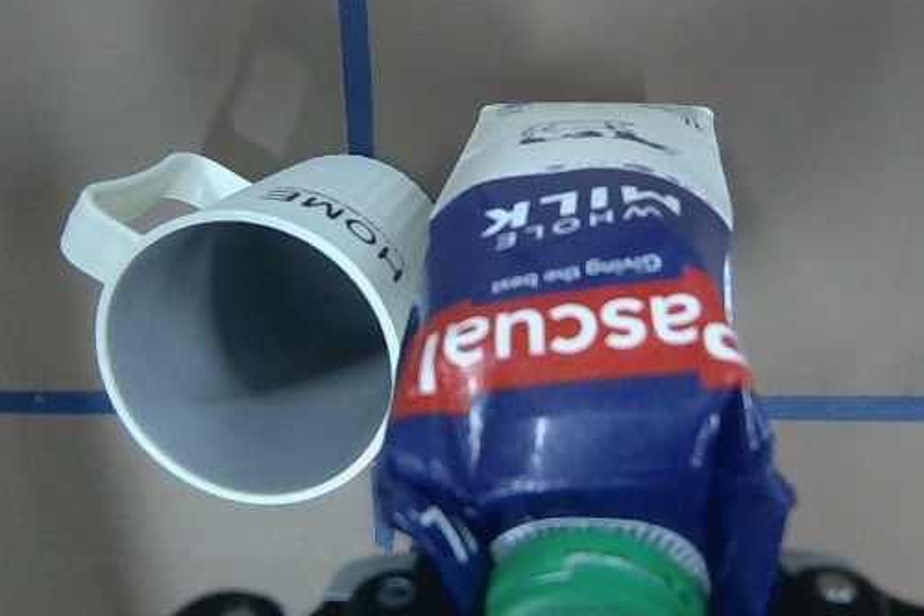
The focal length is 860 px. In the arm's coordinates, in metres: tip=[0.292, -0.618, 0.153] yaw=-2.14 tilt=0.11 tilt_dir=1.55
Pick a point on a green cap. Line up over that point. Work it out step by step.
Green cap: at (571, 585)
Spot straight below the gripper: (577, 288)
Error right in the picture ≈ 0.001 m
Error up in the picture ≈ 0.013 m (measured parallel to the ground, though from here the point appears below the landing spot)
Picture right, in the arm's axes = (cos(yaw), sin(yaw)) = (cos(-2.14), sin(-2.14)) = (-0.539, -0.842)
Picture up, in the arm's axes = (-sin(yaw), cos(yaw)) = (0.842, -0.539)
Move = error right × picture right + error up × picture up = 0.001 × (-0.539, -0.842) + 0.013 × (0.842, -0.539) = (0.010, -0.008) m
Target = tip + move = (0.292, -0.618) + (0.010, -0.008) = (0.302, -0.626) m
Distance to move = √(0.010² + (-0.008)²) = 0.013 m
Lined up already (within 0.02 m)? 0.013 < 0.02, so yes
